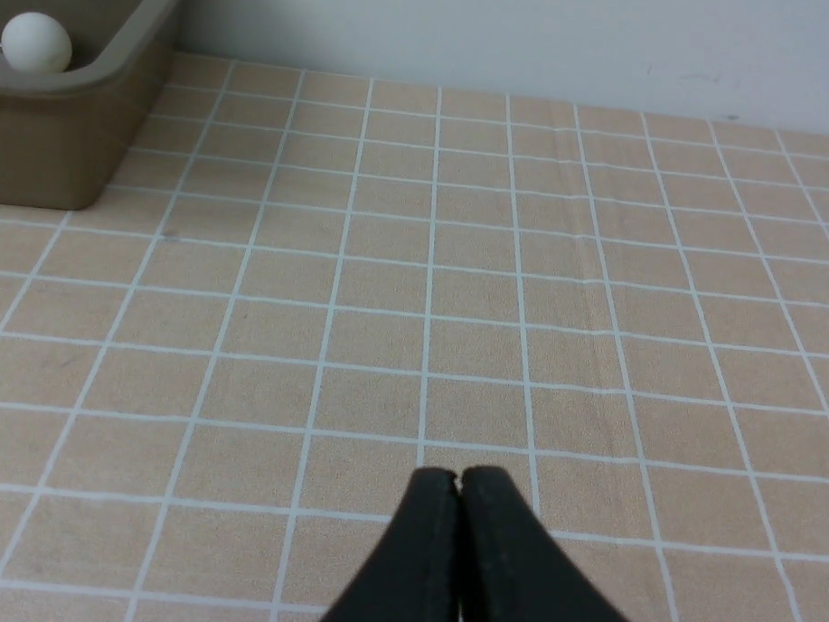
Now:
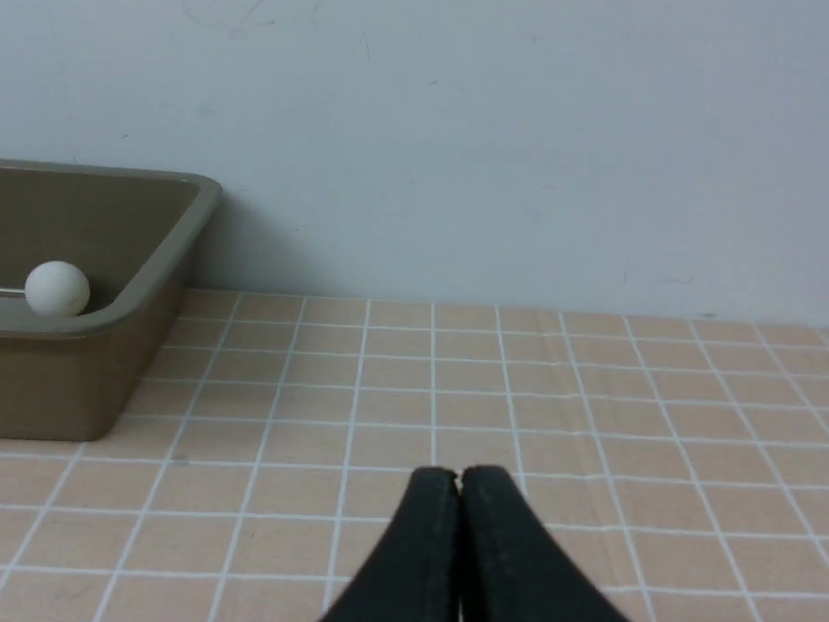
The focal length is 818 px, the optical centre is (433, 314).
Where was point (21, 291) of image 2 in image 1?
out of view
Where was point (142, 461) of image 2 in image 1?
[130, 235]
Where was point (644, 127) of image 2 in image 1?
out of view
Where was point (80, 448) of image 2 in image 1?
[66, 217]
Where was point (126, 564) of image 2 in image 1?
[115, 337]
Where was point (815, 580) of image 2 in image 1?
[799, 395]
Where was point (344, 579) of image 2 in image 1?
[335, 365]
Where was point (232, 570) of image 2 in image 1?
[224, 348]
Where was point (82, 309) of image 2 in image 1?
[64, 67]
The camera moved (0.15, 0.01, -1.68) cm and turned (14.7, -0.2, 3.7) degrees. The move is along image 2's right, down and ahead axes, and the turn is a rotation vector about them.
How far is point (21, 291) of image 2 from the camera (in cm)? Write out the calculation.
Match in image 1: out of view, so can't triangulate
Estimated depth: about 59.2 cm
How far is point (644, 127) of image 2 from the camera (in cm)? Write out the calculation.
Match in image 1: out of view, so can't triangulate
Estimated depth: about 55.0 cm
